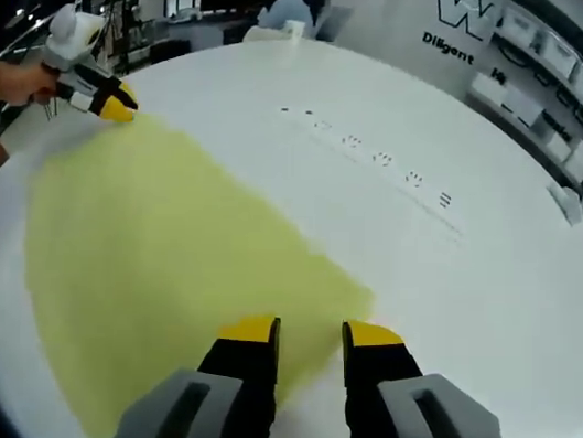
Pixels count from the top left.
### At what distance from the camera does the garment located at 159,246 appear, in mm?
149 mm

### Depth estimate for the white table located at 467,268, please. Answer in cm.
16.5 cm

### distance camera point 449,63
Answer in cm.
142.4 cm

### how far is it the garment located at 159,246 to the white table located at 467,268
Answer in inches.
10.1 in

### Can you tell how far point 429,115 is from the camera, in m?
0.368 m

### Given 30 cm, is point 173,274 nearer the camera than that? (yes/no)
Yes

